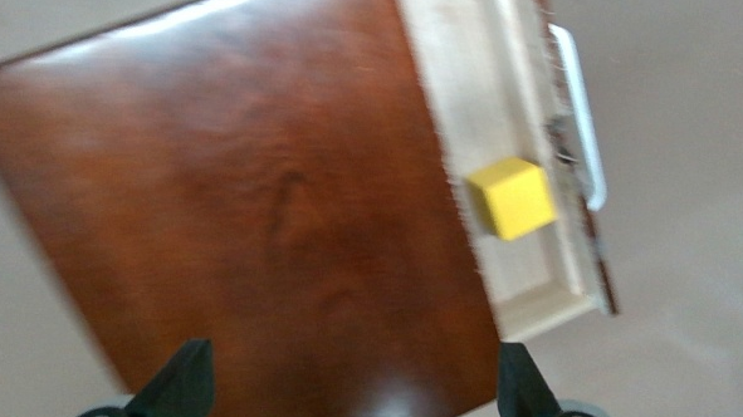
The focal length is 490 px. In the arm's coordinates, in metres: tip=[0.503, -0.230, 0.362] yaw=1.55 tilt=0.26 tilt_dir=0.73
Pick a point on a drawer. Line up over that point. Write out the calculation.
Drawer: at (478, 48)
Spot straight below the gripper: (321, 209)
Offset right in the image ≈ 0.142 m
Offset up in the image ≈ 0.097 m
Image right, in the arm's axes = (cos(yaw), sin(yaw)) = (cos(1.55), sin(1.55)) = (0.021, 1.000)
Image up, in the arm's axes = (-sin(yaw), cos(yaw)) = (-1.000, 0.021)
Move = offset right × image right + offset up × image up = 0.142 × (0.021, 1.000) + 0.097 × (-1.000, 0.021) = (-0.094, 0.144) m
Goal = tip + move = (0.503, -0.230) + (-0.094, 0.144) = (0.409, -0.086) m
Distance to move = √((-0.094)² + 0.144²) = 0.172 m
Lined up before the move (within 0.02 m)? 0.172 ≥ 0.02, so no
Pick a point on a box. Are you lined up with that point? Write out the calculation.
Box: at (226, 224)
Spot straight below the gripper: (321, 209)
Offset right in the image ≈ -0.060 m
Offset up in the image ≈ -0.005 m
Image right, in the arm's axes = (cos(yaw), sin(yaw)) = (cos(1.55), sin(1.55)) = (0.021, 1.000)
Image up, in the arm's axes = (-sin(yaw), cos(yaw)) = (-1.000, 0.021)
Move = offset right × image right + offset up × image up = -0.060 × (0.021, 1.000) + (-0.005) × (-1.000, 0.021) = (0.004, -0.060) m
Goal = tip + move = (0.503, -0.230) + (0.004, -0.060) = (0.507, -0.290) m
Distance to move = √(0.004² + (-0.060)²) = 0.060 m
Lined up (within 0.02 m)? 0.060 ≥ 0.02, so no
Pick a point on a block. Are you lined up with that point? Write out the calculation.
Block: at (512, 197)
Spot straight below the gripper: (321, 209)
Offset right in the image ≈ 0.156 m
Offset up in the image ≈ -0.021 m (as if seen from straight overhead; perspective puts the point's pixel above the landing spot)
Image right, in the arm's axes = (cos(yaw), sin(yaw)) = (cos(1.55), sin(1.55)) = (0.021, 1.000)
Image up, in the arm's axes = (-sin(yaw), cos(yaw)) = (-1.000, 0.021)
Move = offset right × image right + offset up × image up = 0.156 × (0.021, 1.000) + (-0.021) × (-1.000, 0.021) = (0.024, 0.156) m
Goal = tip + move = (0.503, -0.230) + (0.024, 0.156) = (0.527, -0.074) m
Distance to move = √(0.024² + 0.156²) = 0.158 m
Lined up (within 0.02 m)? 0.158 ≥ 0.02, so no
